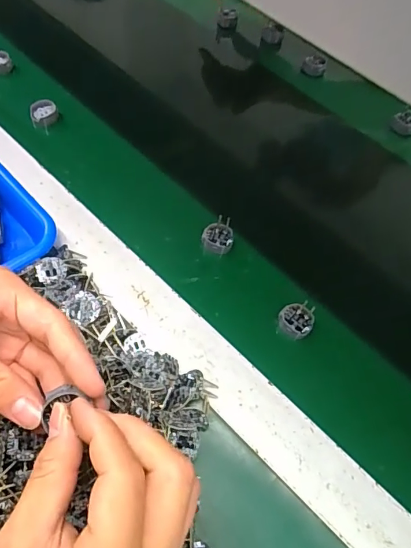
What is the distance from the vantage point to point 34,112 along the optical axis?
0.496 m

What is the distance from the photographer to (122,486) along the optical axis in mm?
172

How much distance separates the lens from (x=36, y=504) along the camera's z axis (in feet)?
0.589

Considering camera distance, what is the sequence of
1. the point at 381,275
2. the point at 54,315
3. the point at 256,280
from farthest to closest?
the point at 381,275 > the point at 256,280 > the point at 54,315

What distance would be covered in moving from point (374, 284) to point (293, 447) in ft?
1.664

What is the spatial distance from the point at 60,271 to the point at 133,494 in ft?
0.767

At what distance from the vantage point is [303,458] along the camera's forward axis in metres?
0.336

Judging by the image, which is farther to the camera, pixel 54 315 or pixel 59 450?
pixel 54 315

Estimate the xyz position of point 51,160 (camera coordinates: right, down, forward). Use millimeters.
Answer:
(-166, -120, 483)

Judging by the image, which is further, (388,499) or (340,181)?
(340,181)

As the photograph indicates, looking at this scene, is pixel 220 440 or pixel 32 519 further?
pixel 220 440

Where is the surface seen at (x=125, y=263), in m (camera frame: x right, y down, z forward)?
(-0.073, -0.009, 0.408)

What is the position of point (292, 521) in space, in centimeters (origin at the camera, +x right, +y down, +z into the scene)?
(6.0, 17.3, 31.4)

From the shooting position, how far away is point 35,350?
25.7cm

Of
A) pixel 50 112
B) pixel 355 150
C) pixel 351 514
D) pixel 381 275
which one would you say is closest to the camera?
pixel 351 514

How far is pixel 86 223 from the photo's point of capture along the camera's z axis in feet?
1.396

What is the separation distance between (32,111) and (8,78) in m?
0.082

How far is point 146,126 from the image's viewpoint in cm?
86.4

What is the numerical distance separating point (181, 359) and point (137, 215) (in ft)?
0.521

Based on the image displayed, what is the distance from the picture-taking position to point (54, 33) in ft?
2.870

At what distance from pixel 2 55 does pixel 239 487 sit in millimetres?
533

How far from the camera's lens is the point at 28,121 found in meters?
0.496

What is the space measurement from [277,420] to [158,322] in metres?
0.123
